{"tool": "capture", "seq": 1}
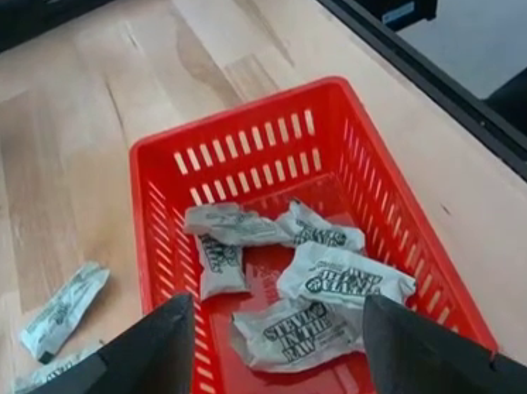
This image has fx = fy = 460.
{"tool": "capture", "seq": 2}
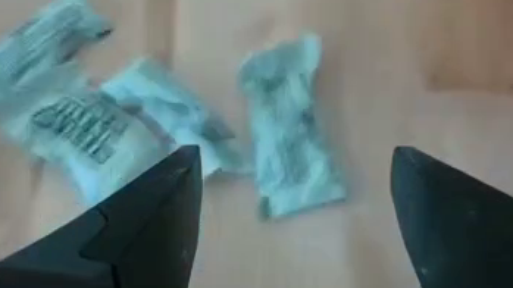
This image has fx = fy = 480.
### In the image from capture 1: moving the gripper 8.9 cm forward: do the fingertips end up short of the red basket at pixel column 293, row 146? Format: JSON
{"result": true}

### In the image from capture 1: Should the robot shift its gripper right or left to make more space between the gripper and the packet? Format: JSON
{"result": "left"}

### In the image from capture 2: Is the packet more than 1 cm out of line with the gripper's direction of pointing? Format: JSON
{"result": true}

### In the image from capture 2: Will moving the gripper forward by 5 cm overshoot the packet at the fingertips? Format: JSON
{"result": true}

